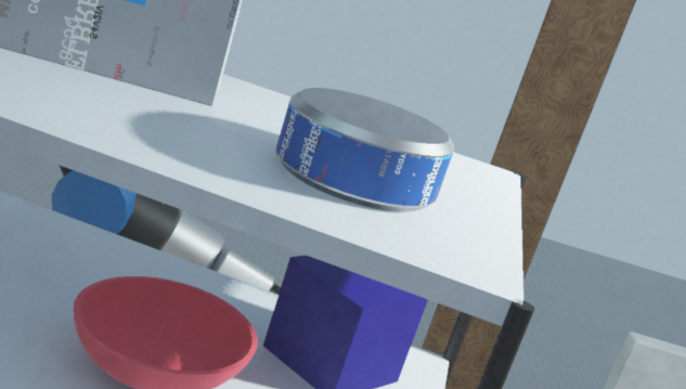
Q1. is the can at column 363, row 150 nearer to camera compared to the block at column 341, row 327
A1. Yes

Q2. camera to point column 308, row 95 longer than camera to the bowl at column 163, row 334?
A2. No

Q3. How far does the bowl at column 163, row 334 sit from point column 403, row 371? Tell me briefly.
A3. Estimated: 6.2 inches.

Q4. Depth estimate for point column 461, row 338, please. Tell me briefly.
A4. Its depth is about 23.6 inches.

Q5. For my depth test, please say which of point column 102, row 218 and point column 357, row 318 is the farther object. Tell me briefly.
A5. My answer is point column 102, row 218.

